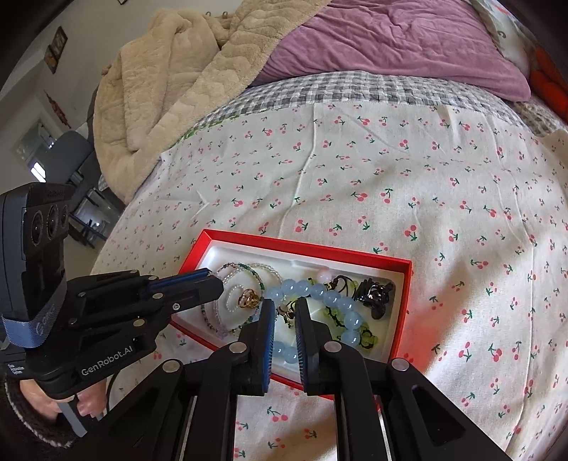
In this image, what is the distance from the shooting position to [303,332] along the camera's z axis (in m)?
0.09

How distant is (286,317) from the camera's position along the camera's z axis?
0.15m

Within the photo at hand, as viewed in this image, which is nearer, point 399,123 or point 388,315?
point 388,315

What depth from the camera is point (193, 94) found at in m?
0.47

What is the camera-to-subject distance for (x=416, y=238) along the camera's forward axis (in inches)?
7.00

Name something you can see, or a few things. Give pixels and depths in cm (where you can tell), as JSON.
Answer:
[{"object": "red box", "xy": [305, 250], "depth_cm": 15.8}, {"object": "pale blue bead bracelet", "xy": [319, 294]}, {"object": "purple blanket", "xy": [390, 42]}, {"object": "gold ring", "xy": [249, 300]}, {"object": "black clip", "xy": [374, 292], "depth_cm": 12.7}, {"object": "beige fleece throw", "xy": [170, 78], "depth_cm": 50.2}]

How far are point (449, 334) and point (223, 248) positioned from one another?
0.20m

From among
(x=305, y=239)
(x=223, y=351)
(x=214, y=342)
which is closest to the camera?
(x=223, y=351)

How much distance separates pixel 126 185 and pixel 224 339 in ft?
2.10

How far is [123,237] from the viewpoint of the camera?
37.9 cm

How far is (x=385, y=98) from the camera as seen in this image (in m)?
0.26

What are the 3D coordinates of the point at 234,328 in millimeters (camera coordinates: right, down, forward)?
(-38, 60, 155)

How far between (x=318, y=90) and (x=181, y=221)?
0.33 metres

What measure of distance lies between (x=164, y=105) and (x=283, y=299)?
769 mm

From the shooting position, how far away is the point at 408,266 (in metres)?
0.12

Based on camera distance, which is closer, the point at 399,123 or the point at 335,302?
the point at 335,302

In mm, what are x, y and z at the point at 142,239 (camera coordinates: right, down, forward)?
(-252, -17, 330)

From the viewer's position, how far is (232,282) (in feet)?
0.59
